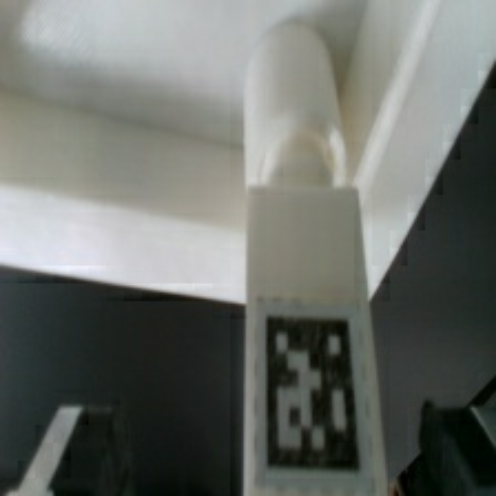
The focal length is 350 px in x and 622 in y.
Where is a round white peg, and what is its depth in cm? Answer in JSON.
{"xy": [295, 107], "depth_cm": 10.2}
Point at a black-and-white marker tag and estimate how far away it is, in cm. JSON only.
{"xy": [306, 390], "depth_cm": 8.1}
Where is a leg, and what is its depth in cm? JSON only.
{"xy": [306, 266], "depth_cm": 8.9}
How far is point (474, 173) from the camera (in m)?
0.16
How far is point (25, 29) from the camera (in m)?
0.12
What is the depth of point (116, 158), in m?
0.13
